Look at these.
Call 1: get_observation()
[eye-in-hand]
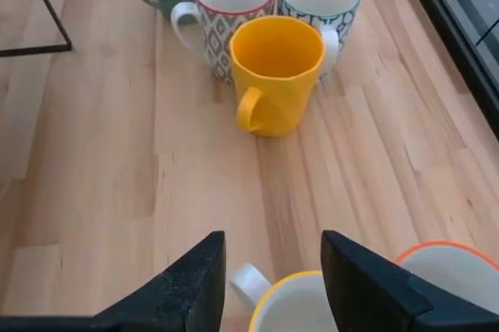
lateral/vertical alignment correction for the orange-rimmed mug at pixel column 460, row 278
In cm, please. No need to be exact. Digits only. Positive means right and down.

[+13, +8]

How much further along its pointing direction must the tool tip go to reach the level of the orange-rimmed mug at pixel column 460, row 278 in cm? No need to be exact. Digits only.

10

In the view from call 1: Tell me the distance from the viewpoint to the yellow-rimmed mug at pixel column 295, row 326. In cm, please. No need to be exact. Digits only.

22

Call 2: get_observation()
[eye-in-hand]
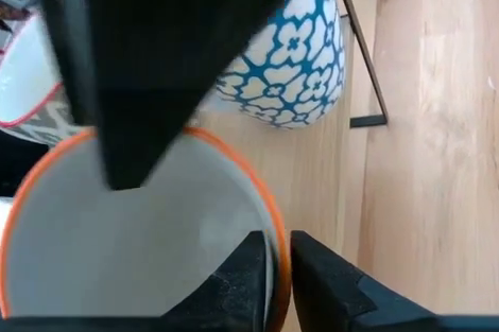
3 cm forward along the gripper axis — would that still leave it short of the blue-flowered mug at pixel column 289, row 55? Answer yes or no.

Yes

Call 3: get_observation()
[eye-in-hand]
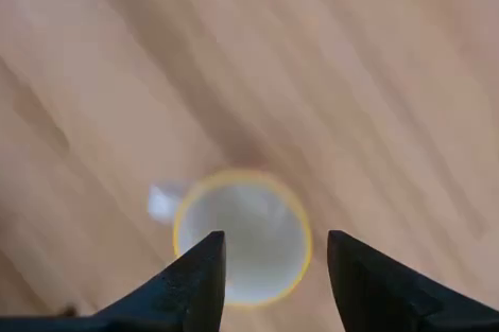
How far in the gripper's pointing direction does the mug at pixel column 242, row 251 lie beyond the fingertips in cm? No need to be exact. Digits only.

9

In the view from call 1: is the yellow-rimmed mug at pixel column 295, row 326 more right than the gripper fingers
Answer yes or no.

Yes

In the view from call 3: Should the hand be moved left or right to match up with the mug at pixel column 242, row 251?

left

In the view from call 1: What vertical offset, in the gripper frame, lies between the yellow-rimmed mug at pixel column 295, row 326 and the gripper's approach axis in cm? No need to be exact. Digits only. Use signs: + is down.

+11

